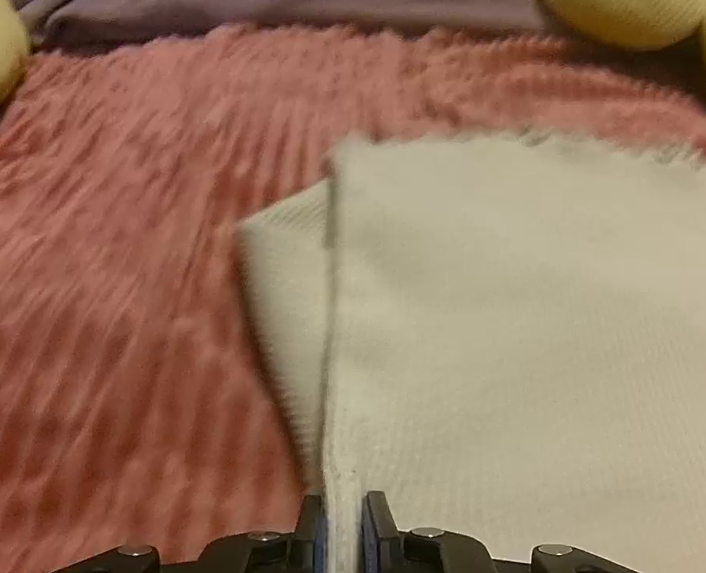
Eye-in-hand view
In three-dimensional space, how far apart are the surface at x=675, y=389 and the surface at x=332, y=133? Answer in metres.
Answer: It comes to 0.246 m.
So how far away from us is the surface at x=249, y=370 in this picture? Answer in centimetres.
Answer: Roughly 22.4 cm from the viewpoint.
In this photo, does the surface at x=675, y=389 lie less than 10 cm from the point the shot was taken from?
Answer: Nope
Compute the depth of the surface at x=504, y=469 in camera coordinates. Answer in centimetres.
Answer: Maybe 15.8 cm.
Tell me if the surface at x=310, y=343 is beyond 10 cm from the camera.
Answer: Yep
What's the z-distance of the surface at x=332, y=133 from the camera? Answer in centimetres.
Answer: Approximately 35.4 cm.
